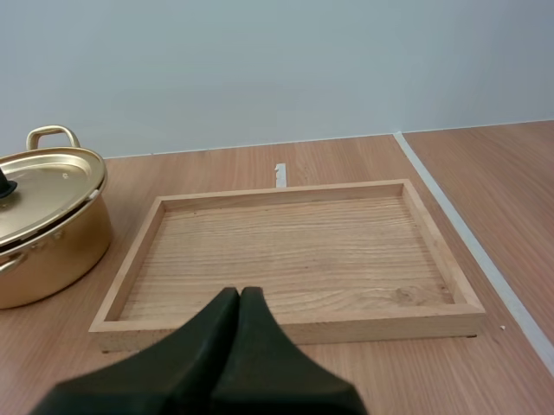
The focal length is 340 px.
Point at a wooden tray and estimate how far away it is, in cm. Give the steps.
Location: (352, 263)
Edge pixels: (117, 273), (453, 257)
Size in the image = √((453 - 117)² + (273 - 257)²) = 336 px
Actual size ≈ 26.3 cm
Depth = focal length × actual size / size in the image = 340 × 26.3 / 336 = 26.6 cm
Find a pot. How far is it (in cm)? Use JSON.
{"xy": [54, 220], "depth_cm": 24.5}
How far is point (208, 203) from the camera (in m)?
0.349
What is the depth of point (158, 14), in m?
0.372
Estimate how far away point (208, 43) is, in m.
0.394
